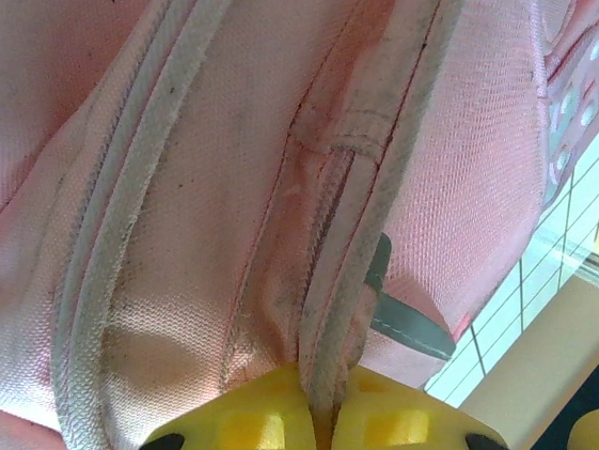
Seen from the camera, the surface at [451, 439] lies at a depth of 61mm.
In this image, the depth of the surface at [522, 353] is roughly 755mm.
Measured point to point, the surface at [473, 372] and the surface at [342, 410] are 667mm apart.
The scene depth at the surface at [342, 410] is 70mm.
